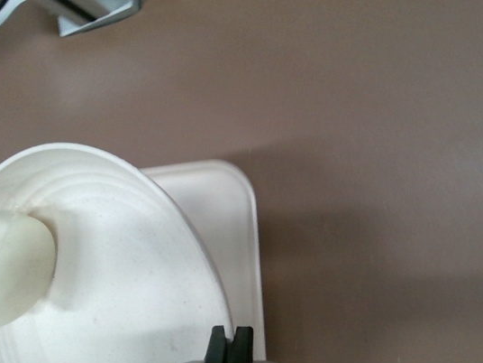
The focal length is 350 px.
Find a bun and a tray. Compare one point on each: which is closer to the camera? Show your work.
Bun: pixel (1, 271), depth ≈ 18.6 cm
Tray: pixel (235, 226), depth ≈ 25.5 cm
Depths: 18.6 < 25.5
Closer to the camera: bun
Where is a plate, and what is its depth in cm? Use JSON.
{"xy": [118, 298], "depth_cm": 19.0}
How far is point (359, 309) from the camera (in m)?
0.234
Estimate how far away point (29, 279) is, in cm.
19.6
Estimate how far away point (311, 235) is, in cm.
24.3
